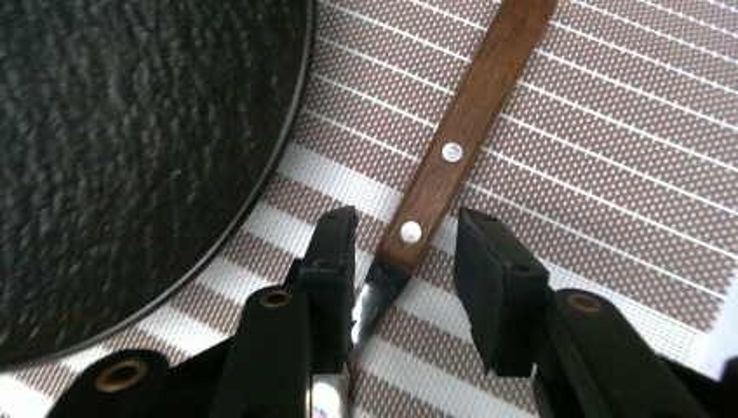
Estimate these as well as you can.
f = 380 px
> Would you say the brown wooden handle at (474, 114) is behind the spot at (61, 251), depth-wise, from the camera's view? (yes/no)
No
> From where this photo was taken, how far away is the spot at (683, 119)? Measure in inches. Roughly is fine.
Depth: 5 inches.
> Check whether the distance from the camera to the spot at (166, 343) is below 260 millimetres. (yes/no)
Yes
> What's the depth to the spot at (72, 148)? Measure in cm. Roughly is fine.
Somewhere near 13 centimetres.
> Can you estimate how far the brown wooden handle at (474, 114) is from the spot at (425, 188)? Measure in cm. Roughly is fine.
My estimate is 2 centimetres.
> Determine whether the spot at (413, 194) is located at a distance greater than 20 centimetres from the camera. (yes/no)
No
